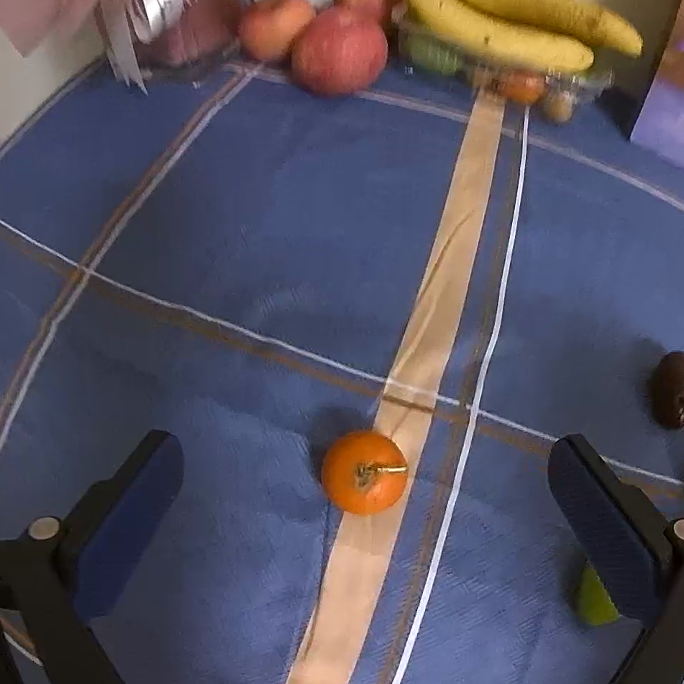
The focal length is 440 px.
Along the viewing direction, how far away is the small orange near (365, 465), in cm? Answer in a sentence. From the lens, the small orange near (365, 465) is about 16.4 cm away.
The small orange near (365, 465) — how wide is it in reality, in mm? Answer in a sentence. From the image, the width of the small orange near (365, 465) is estimated at 34 mm.
